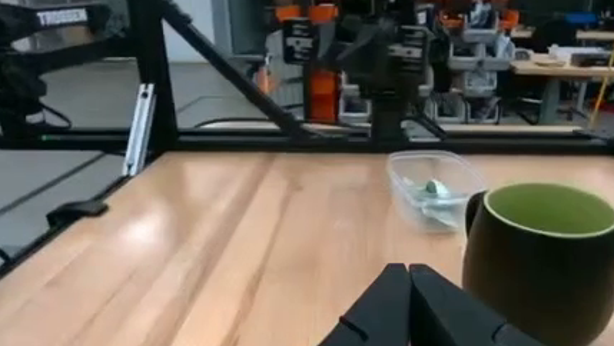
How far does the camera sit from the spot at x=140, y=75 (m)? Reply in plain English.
Close to 0.732 metres.
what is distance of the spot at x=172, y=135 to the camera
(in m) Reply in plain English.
Close to 0.764 metres.
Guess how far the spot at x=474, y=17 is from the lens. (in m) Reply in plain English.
Approximately 2.198 metres.
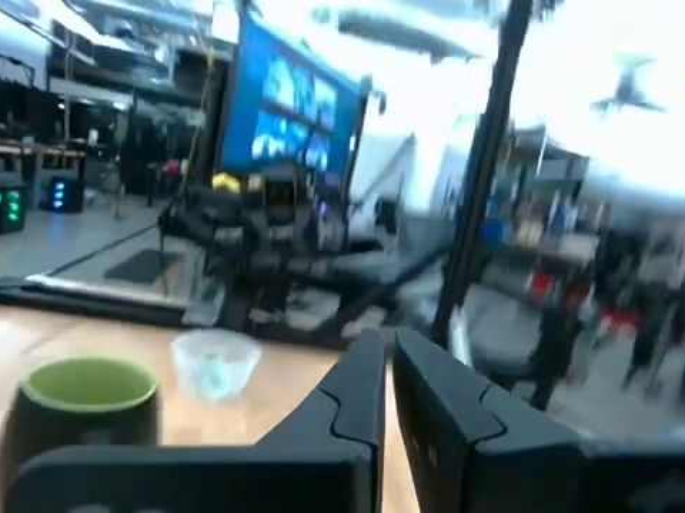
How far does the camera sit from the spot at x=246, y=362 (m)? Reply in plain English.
Close to 0.570 metres.
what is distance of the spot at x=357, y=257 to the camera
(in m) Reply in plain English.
Close to 1.331 metres.
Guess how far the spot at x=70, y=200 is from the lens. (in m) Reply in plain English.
Approximately 4.819 metres.
